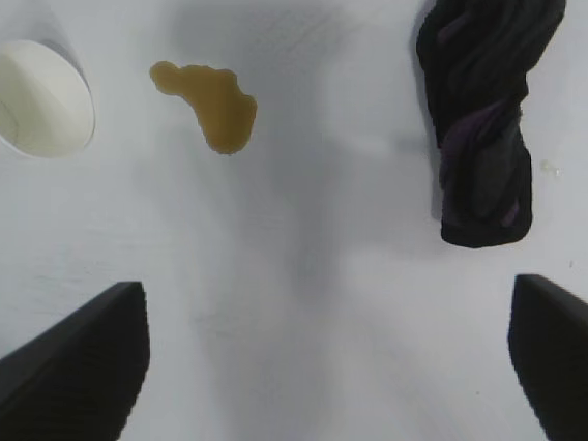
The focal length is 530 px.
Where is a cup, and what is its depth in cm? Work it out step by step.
Pixel: (38, 99)
Edges: (39, 43), (39, 156)
Size in pixels = 156 − 43 = 113 px
True size ≈ 7.3 cm
Depth = focal length × true size / size in pixels = 530 × 7.3 / 113 = 34.2 cm
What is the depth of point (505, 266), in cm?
24.4
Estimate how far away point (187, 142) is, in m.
0.309
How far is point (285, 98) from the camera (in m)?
0.283
